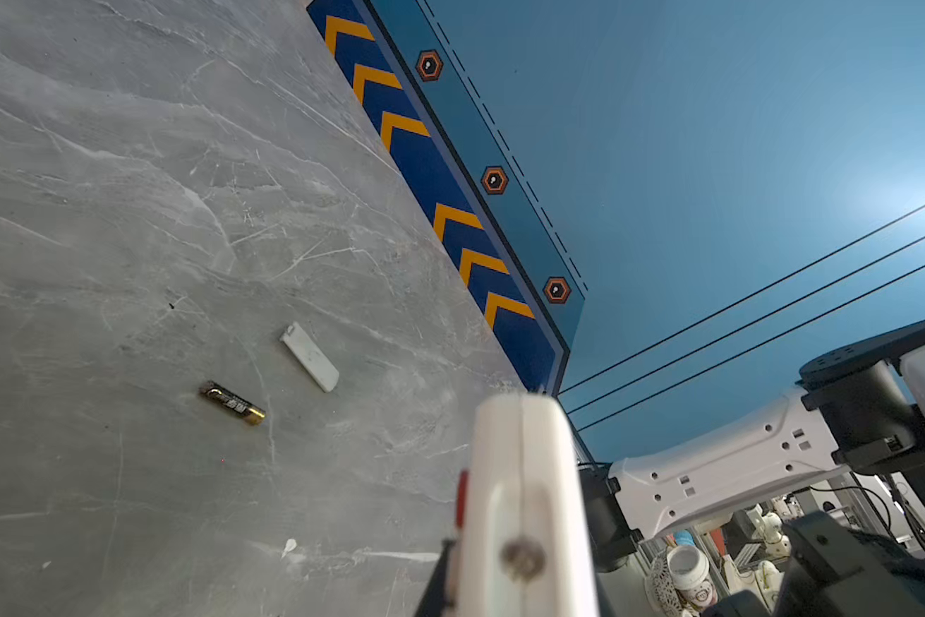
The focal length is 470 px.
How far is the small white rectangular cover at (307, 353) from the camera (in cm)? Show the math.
True size ≈ 6.2 cm
Edge pixels: (286, 327), (334, 386)
Apparent size = √((334 - 286)² + (386 - 327)²) = 76 px
Distance = focal length · true size / apparent size = 470 · 6.2 / 76 = 38.3 cm
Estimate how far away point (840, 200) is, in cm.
65.6
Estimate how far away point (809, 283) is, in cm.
69.0
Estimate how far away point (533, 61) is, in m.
0.72
